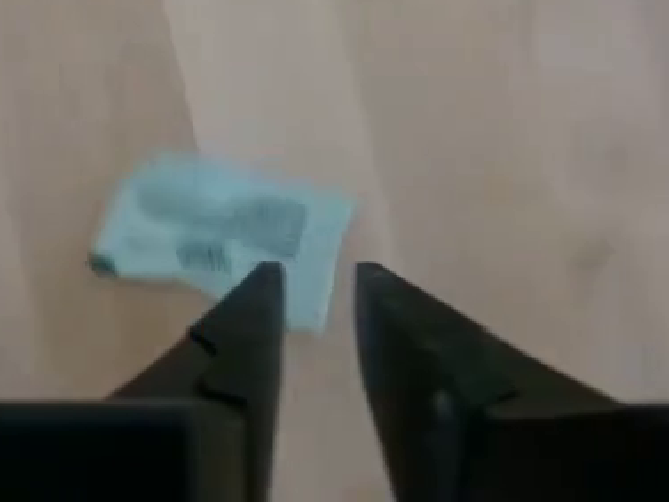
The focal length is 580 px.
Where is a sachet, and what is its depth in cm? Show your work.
Position in the image: (219, 236)
Endpoints: (112, 199), (336, 267)
Size in the image = √((336 − 112)² + (267 − 199)²) = 234 px
Real size ≈ 5.8 cm
Depth = focal length × real size / size in the image = 580 × 5.8 / 234 = 14.4 cm
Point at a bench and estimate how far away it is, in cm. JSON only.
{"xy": [542, 130], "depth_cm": 15.8}
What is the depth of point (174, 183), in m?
0.141
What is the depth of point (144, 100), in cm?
14.4
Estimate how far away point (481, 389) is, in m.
0.061
